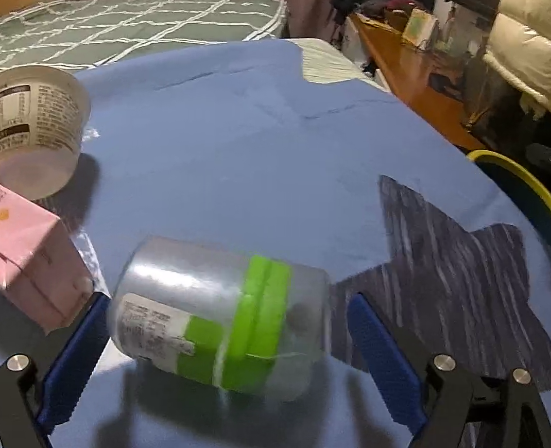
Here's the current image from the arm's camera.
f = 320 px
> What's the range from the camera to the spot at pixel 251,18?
Approx. 1.226 metres
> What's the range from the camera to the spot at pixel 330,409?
Approx. 0.123 metres
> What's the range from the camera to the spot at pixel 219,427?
Approx. 0.112 metres
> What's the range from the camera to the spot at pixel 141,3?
Approx. 1.490 metres
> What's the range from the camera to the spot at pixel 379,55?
Approx. 1.110 metres
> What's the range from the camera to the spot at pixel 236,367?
Approx. 0.090 metres
